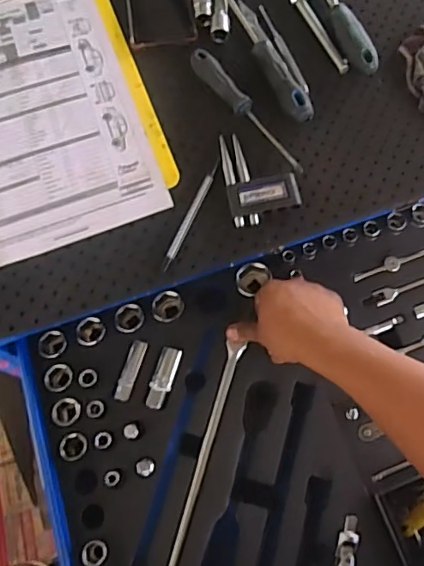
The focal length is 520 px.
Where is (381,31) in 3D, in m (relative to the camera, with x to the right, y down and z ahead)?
(0.209, -0.310, 0.609)

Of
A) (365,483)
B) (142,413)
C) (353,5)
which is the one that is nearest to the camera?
(365,483)

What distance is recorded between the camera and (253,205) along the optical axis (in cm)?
53.4

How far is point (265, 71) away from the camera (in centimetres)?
58.5

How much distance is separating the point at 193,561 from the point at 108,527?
8.9cm

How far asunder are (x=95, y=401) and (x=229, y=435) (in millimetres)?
144

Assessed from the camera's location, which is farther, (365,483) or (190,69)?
(190,69)

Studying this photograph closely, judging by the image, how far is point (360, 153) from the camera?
0.56 meters

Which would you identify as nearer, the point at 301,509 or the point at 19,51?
the point at 301,509

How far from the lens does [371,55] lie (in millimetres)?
567

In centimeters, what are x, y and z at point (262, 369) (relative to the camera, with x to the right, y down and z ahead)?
(5.7, 9.5, 56.7)

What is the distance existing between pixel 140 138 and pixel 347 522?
1.504 feet

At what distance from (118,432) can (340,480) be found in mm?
233

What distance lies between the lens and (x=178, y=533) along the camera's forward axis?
0.53 m

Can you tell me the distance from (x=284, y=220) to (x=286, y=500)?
28.5cm

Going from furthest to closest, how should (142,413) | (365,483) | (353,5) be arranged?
(353,5) > (142,413) > (365,483)

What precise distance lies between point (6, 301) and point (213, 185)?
235mm

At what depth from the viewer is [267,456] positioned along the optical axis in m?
0.54

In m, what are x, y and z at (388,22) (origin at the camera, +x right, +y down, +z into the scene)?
(0.219, -0.323, 0.612)

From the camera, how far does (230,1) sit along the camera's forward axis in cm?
62.9

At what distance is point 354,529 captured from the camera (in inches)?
19.75

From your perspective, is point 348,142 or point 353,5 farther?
point 353,5

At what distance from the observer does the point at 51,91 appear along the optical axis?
619 millimetres
